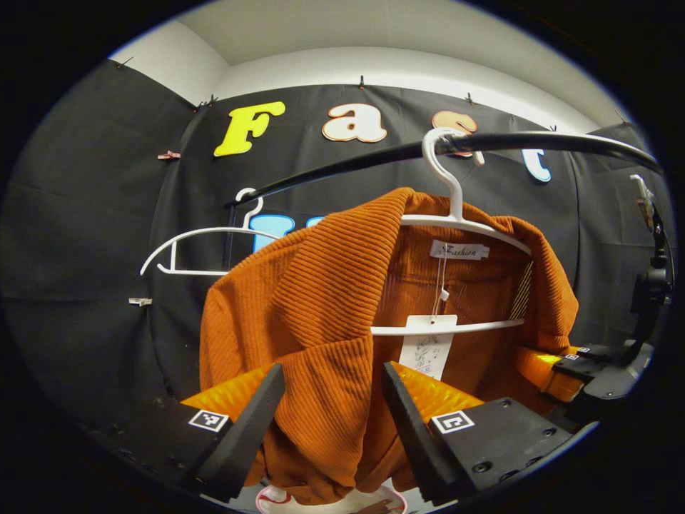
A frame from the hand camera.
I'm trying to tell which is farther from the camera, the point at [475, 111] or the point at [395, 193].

the point at [475, 111]

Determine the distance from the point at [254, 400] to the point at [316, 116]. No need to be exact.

91 centimetres

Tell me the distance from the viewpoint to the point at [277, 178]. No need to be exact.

70 centimetres

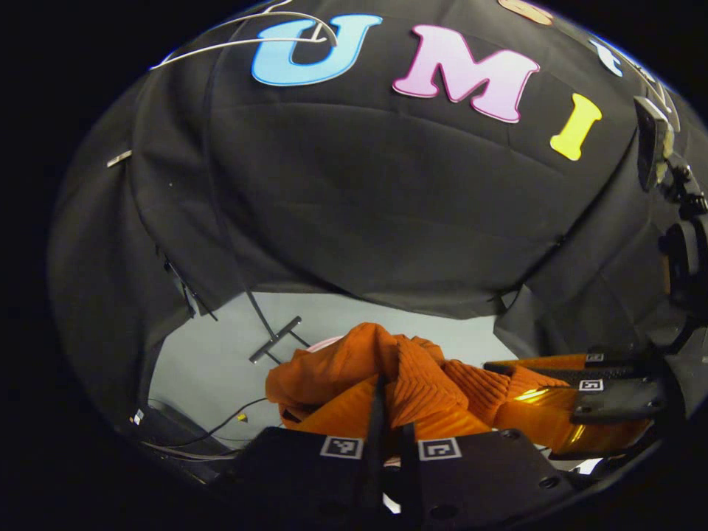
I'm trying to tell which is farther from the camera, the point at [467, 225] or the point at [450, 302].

the point at [450, 302]

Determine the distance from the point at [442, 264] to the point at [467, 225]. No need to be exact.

21 centimetres

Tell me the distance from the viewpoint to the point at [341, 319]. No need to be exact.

106 centimetres

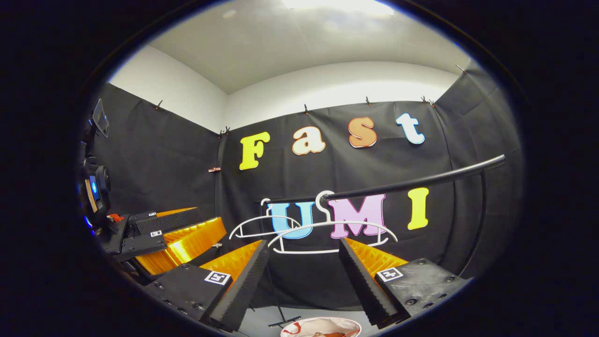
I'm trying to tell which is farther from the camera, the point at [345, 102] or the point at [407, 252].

the point at [345, 102]

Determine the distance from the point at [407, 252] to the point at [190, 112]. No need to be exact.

253 centimetres

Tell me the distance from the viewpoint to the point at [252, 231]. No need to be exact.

95 centimetres

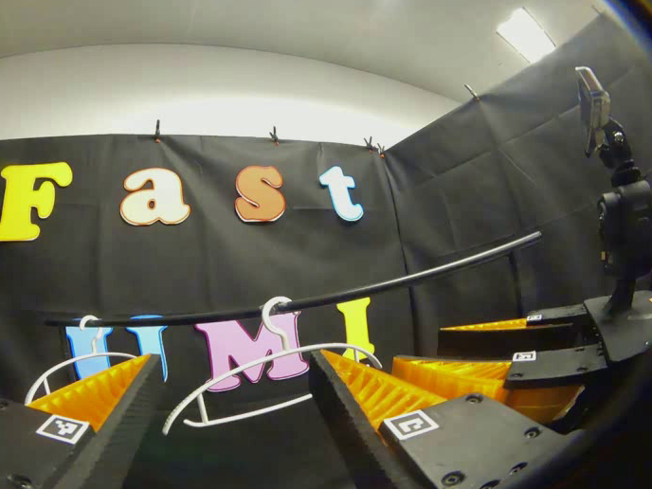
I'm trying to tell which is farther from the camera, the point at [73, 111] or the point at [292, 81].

the point at [292, 81]

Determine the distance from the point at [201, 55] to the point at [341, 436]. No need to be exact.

229 centimetres

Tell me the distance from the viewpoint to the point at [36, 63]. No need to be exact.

86 centimetres

